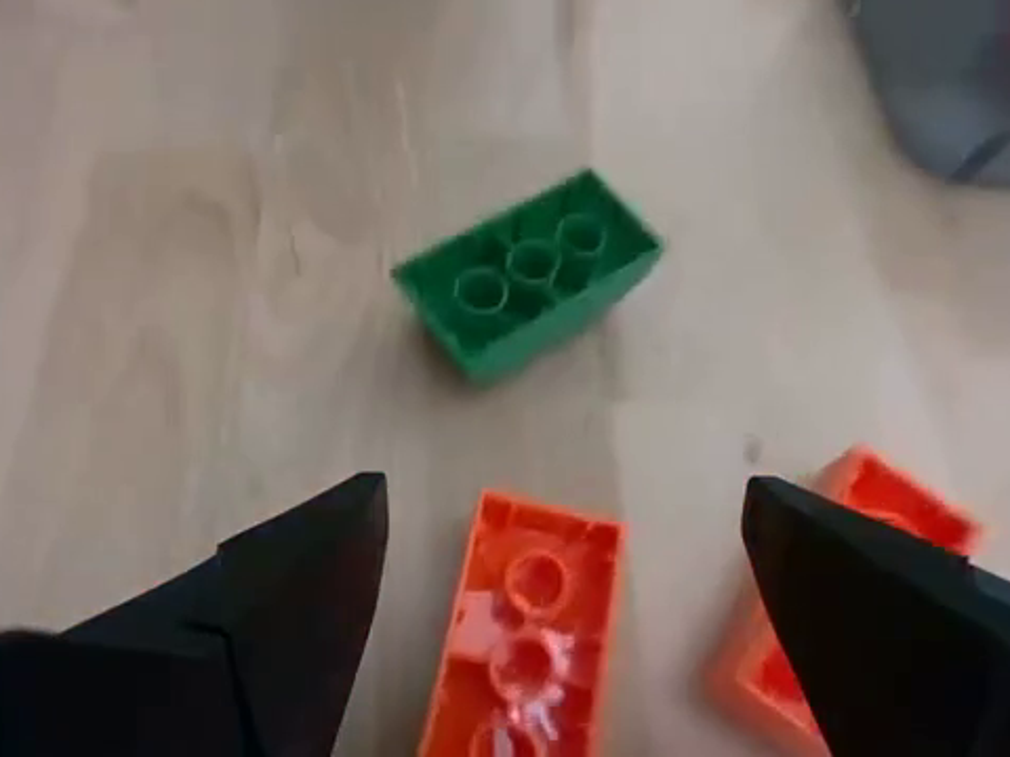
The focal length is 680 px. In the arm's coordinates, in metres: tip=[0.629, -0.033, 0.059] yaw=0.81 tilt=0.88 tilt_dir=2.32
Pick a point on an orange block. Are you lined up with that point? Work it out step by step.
Orange block: at (527, 633)
Where the gripper would land, going straight down: (548, 555)
Gap right in the picture: about -0.005 m
Gap up in the picture: about -0.015 m
Picture right, in the arm's axes = (cos(yaw), sin(yaw)) = (cos(0.81), sin(0.81)) = (0.689, 0.724)
Picture up, in the arm's axes = (-sin(yaw), cos(yaw)) = (-0.724, 0.689)
Move = gap right * picture right + gap up * picture up = -0.005 * (0.689, 0.724) + (-0.015) * (-0.724, 0.689) = (0.007, -0.014) m
New position = tip + move = (0.629, -0.033) + (0.007, -0.014) = (0.636, -0.047) m
Distance to move = sqrt(0.007^2 + (-0.014)^2) = 0.016 m
Lined up (within 0.02 m)? 0.016 < 0.02, so yes
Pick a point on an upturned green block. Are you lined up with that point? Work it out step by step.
Upturned green block: at (527, 276)
Where the gripper would land, going straight down: (548, 555)
Gap right in the picture: about -0.004 m
Gap up in the picture: about 0.072 m
Picture right, in the arm's axes = (cos(yaw), sin(yaw)) = (cos(0.81), sin(0.81)) = (0.689, 0.724)
Picture up, in the arm's axes = (-sin(yaw), cos(yaw)) = (-0.724, 0.689)
Move = gap right * picture right + gap up * picture up = -0.004 * (0.689, 0.724) + 0.072 * (-0.724, 0.689) = (-0.055, 0.047) m
New position = tip + move = (0.629, -0.033) + (-0.055, 0.047) = (0.574, 0.014) m
Distance to move = sqrt((-0.055)^2 + 0.047^2) = 0.072 m
Lined up (within 0.02 m)? 0.072 >= 0.02, so no
